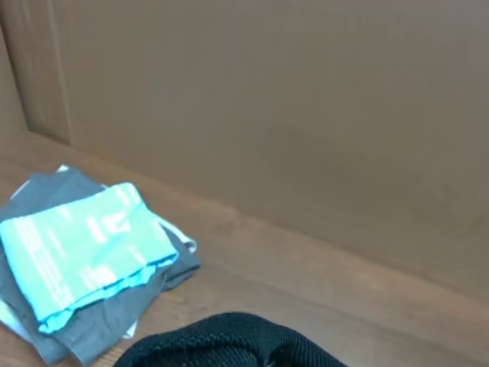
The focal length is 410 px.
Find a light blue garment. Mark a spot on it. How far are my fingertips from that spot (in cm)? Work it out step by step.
Where the fingertips would meet: at (250, 363), depth ≈ 9.5 cm
Light blue garment: at (88, 249), depth ≈ 61.3 cm
Forward = object depth - fingertip depth = 61.3 - 9.5 = 51.8 cm
Right of the fingertips ≈ -24.7 cm
Down from the fingertips ≈ 1.2 cm
Straight-line distance = √(forward² + right² + down²) = √(51.8² + (-24.7)² + 1.2²) = 57.4 cm
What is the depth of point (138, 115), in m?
0.767
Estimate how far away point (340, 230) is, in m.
0.847
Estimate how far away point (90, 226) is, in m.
0.638
